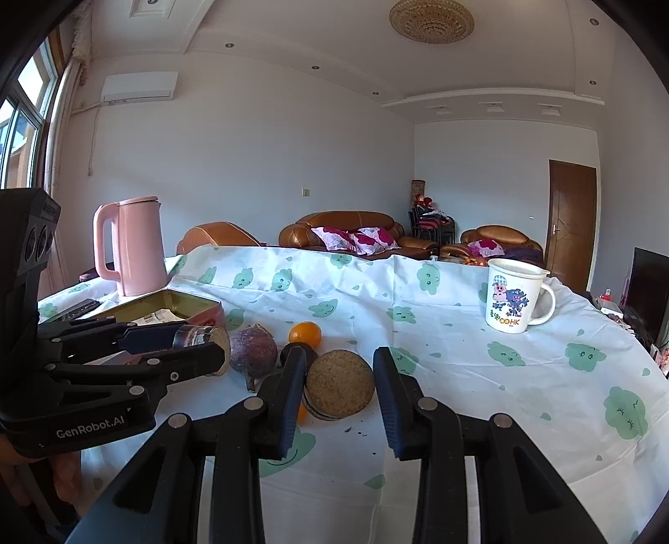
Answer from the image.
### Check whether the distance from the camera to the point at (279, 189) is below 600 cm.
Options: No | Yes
Yes

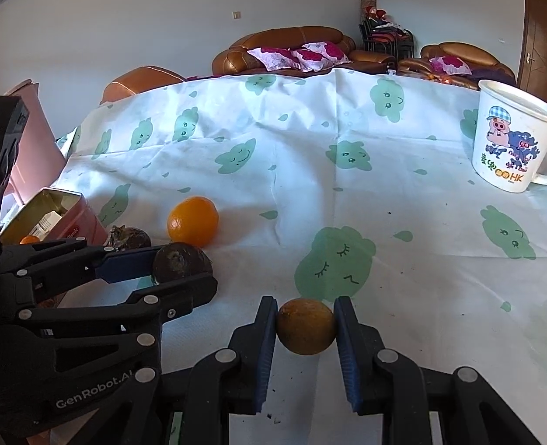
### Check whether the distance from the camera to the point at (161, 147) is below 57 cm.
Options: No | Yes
Yes

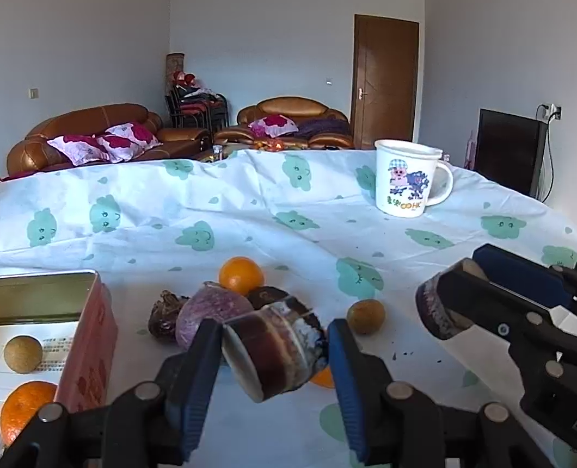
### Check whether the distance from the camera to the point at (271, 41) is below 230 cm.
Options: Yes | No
No

